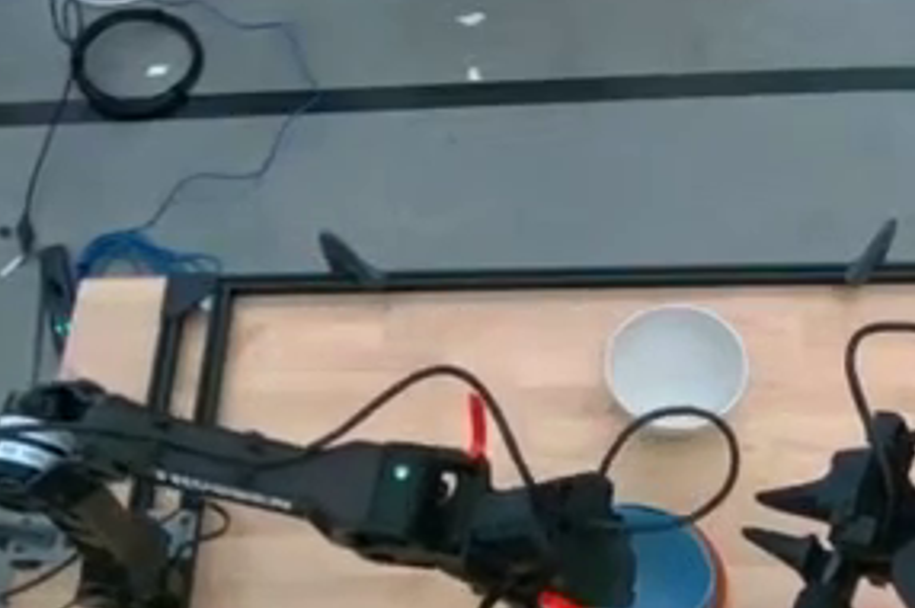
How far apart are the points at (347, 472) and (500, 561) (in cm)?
11.7
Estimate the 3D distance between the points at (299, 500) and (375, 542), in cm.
5.6
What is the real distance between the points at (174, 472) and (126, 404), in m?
0.056
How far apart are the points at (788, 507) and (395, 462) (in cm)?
29.1
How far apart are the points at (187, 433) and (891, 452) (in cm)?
47.2
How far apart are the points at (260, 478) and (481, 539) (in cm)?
14.8
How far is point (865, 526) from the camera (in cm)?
62.9
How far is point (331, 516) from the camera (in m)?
0.653
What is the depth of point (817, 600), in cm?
66.3
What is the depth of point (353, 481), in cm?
66.4
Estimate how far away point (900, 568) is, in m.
0.668
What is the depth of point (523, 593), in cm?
74.2
